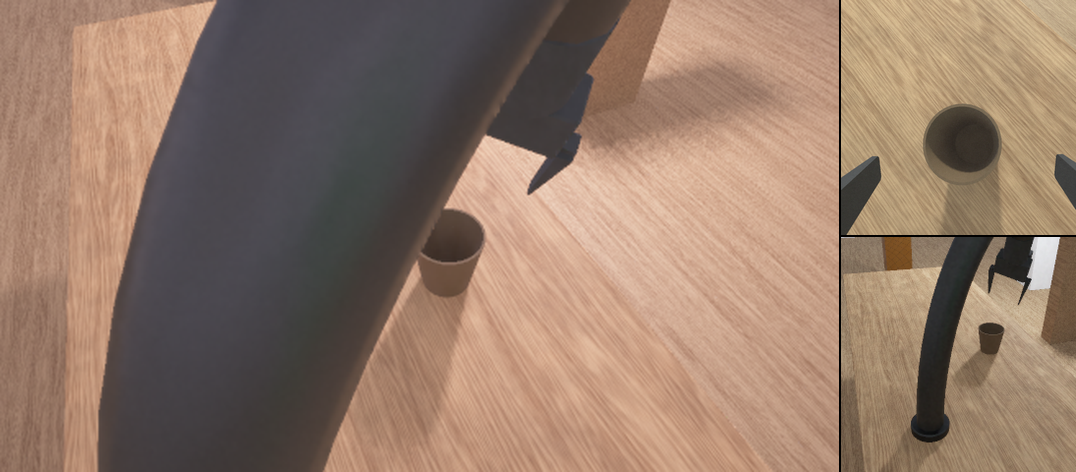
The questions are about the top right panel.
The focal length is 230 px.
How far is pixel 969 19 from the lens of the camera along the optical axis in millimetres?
334

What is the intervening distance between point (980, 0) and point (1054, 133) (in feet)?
0.719

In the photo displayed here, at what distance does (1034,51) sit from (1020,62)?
2.3cm

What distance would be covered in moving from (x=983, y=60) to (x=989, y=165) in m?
0.154

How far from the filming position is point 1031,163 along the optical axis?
0.289 metres

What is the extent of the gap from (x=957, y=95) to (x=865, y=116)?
0.149 meters

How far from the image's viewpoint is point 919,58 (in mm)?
346

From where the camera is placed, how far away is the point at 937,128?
260 millimetres

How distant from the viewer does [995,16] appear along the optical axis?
0.324 meters

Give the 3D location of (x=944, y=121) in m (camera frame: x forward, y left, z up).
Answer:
(0.263, 0.015, -0.004)

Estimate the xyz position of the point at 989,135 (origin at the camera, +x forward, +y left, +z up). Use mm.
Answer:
(303, -42, -23)

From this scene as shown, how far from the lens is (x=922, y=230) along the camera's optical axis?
314 mm

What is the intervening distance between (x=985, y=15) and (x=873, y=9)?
0.615 feet

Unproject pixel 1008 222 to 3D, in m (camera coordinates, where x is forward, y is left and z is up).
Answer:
(0.288, -0.064, -0.134)

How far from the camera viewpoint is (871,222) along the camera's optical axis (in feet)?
1.098

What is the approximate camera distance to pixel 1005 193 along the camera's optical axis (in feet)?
0.960

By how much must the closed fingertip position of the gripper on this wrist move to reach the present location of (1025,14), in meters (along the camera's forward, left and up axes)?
(0.197, -0.089, 0.170)

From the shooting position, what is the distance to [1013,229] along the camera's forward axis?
285 millimetres

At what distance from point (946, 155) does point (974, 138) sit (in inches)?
1.94
